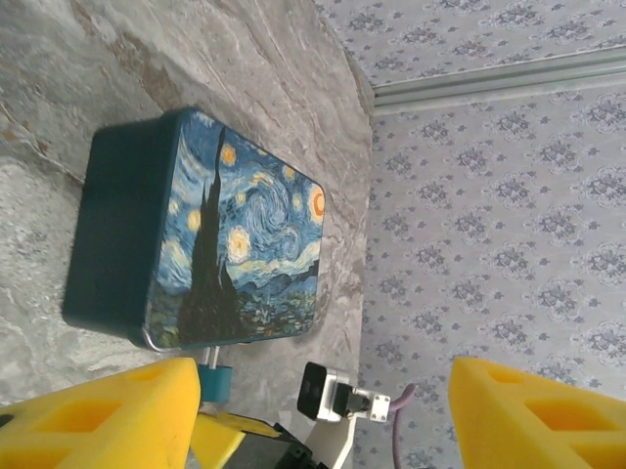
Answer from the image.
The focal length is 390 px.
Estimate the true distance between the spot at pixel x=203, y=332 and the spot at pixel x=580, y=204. 61.2 cm
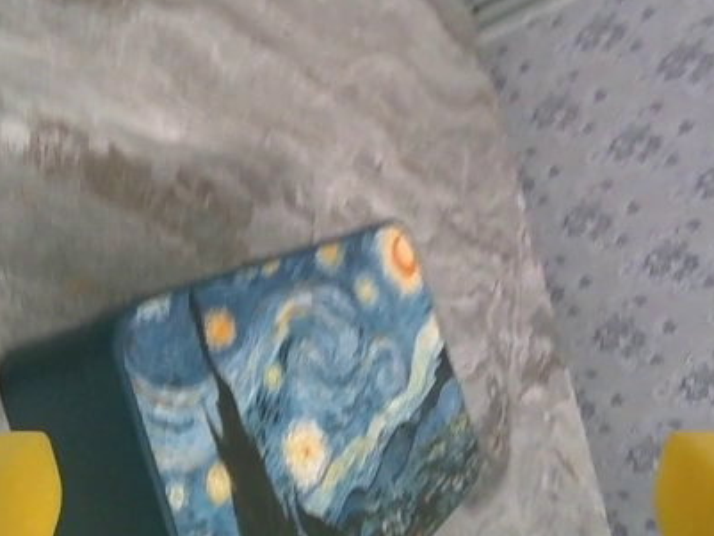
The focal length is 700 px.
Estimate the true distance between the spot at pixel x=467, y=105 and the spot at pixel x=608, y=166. 17.1 cm
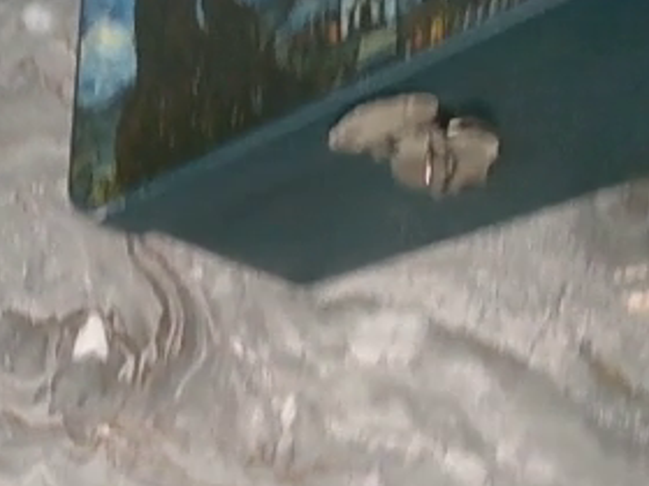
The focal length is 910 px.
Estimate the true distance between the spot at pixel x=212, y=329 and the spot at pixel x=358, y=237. 7.8 cm
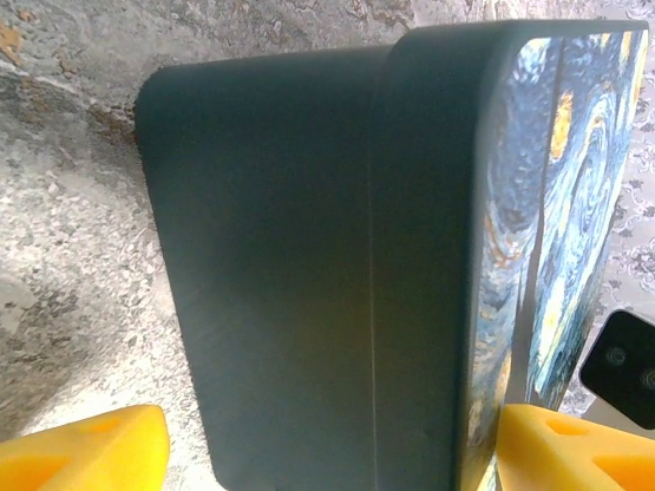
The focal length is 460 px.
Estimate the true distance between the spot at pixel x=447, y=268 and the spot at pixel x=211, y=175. 4.7 cm
